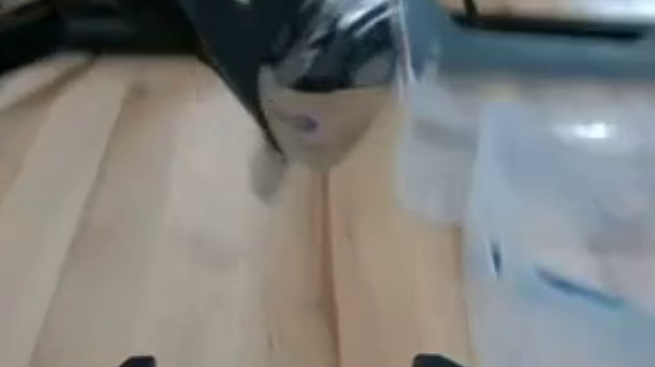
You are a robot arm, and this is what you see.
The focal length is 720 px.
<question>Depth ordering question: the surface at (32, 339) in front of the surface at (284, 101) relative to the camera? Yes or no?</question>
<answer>No</answer>
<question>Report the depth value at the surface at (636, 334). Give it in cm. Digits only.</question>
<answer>35.3</answer>
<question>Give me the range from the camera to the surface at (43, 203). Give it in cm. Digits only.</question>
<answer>39.0</answer>
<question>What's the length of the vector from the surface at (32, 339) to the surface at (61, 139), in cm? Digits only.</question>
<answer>16.9</answer>
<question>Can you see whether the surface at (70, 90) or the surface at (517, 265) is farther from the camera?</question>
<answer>surface at (70, 90)</answer>
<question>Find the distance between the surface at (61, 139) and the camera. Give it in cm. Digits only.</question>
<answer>44.2</answer>
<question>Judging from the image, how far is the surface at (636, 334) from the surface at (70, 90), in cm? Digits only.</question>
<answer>37.8</answer>
